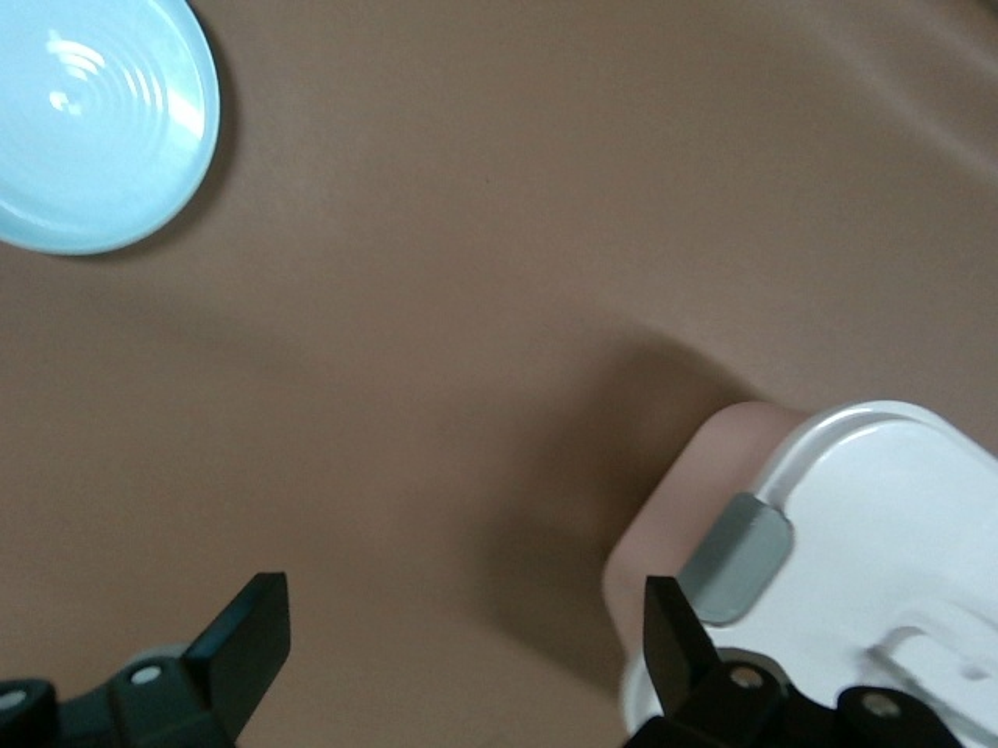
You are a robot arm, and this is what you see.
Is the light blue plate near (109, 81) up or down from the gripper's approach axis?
up
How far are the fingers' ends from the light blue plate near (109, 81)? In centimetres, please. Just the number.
38.5
